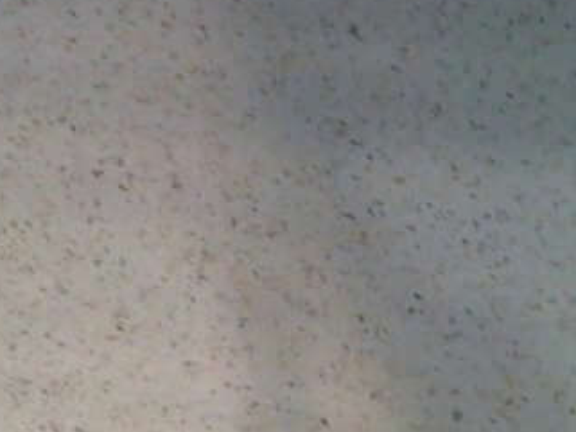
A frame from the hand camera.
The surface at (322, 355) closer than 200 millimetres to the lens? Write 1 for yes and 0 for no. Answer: 0
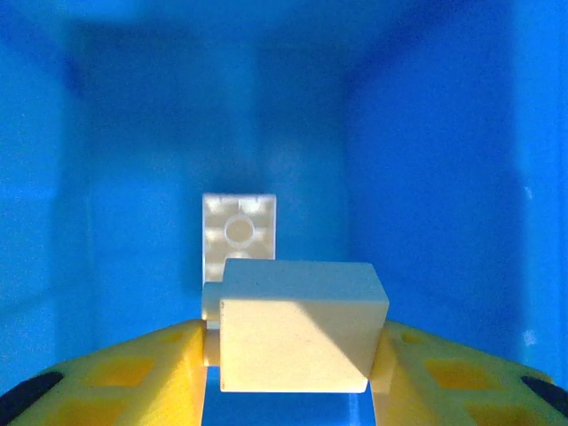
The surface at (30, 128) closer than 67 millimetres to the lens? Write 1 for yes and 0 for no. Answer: 0
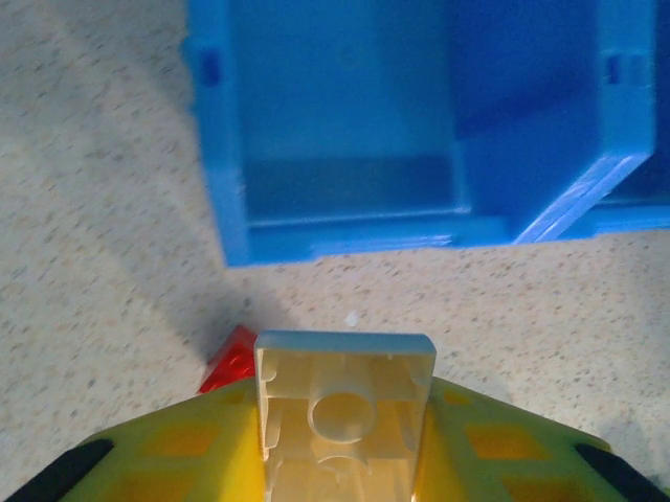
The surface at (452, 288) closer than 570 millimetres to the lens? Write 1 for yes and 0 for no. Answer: 1
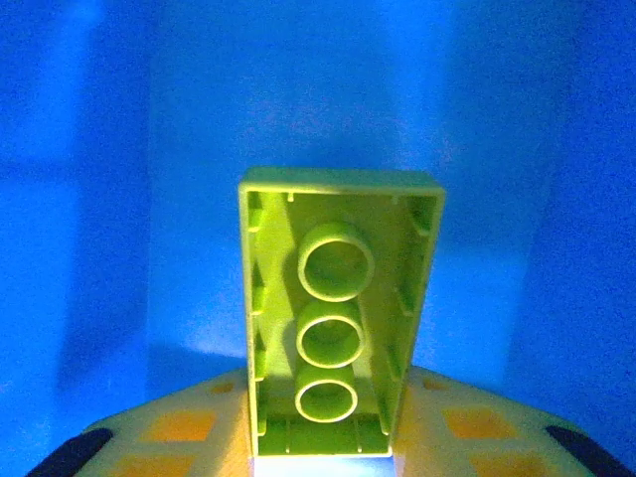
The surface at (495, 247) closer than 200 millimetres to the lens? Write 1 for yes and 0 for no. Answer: 1
